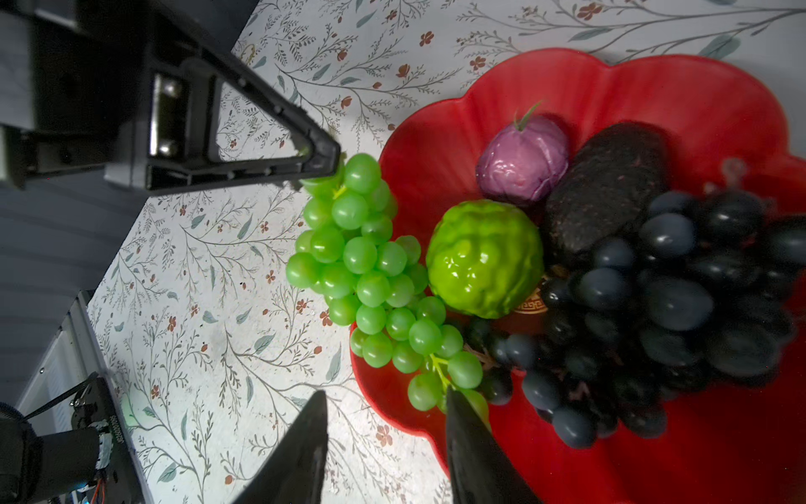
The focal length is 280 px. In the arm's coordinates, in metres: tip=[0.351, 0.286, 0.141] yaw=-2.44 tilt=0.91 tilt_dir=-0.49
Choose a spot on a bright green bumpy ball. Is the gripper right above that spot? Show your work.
Bright green bumpy ball: at (485, 249)
Where the gripper would land: (463, 380)
Error right in the image ≈ 0.032 m
Error up in the image ≈ 0.064 m
Image right, in the arm's axes = (cos(yaw), sin(yaw)) = (cos(-2.44), sin(-2.44)) = (-0.764, -0.645)
Image up, in the arm's axes = (-sin(yaw), cos(yaw)) = (0.645, -0.764)
Move = error right × image right + error up × image up = 0.032 × (-0.764, -0.645) + 0.064 × (0.645, -0.764) = (0.017, -0.070) m
Goal = tip + move = (0.351, 0.286) + (0.017, -0.070) = (0.368, 0.216) m
Distance to move = √(0.017² + (-0.070)²) = 0.072 m
Lined up (within 0.02 m)? 0.072 ≥ 0.02, so no
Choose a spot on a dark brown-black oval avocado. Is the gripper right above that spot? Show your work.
Dark brown-black oval avocado: at (614, 179)
Where the gripper would land: (463, 380)
Error right in the image ≈ 0.099 m
Error up in the image ≈ 0.096 m
Image right, in the arm's axes = (cos(yaw), sin(yaw)) = (cos(-2.44), sin(-2.44)) = (-0.764, -0.645)
Image up, in the arm's axes = (-sin(yaw), cos(yaw)) = (0.645, -0.764)
Move = error right × image right + error up × image up = 0.099 × (-0.764, -0.645) + 0.096 × (0.645, -0.764) = (-0.014, -0.137) m
Goal = tip + move = (0.351, 0.286) + (-0.014, -0.137) = (0.337, 0.149) m
Distance to move = √((-0.014)² + (-0.137)²) = 0.138 m
Lined up (within 0.02 m)? 0.138 ≥ 0.02, so no
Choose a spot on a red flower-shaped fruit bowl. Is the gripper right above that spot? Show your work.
Red flower-shaped fruit bowl: at (440, 142)
Where the gripper would land: (463, 380)
Error right in the image ≈ 0.006 m (as if seen from straight overhead; perspective puts the point's pixel left of the landing spot)
Error up in the image ≈ 0.164 m
Image right, in the arm's axes = (cos(yaw), sin(yaw)) = (cos(-2.44), sin(-2.44)) = (-0.764, -0.645)
Image up, in the arm's axes = (-sin(yaw), cos(yaw)) = (0.645, -0.764)
Move = error right × image right + error up × image up = 0.006 × (-0.764, -0.645) + 0.164 × (0.645, -0.764) = (0.101, -0.129) m
Goal = tip + move = (0.351, 0.286) + (0.101, -0.129) = (0.452, 0.157) m
Distance to move = √(0.101² + (-0.129)²) = 0.164 m
Lined up (within 0.02 m)? 0.164 ≥ 0.02, so no
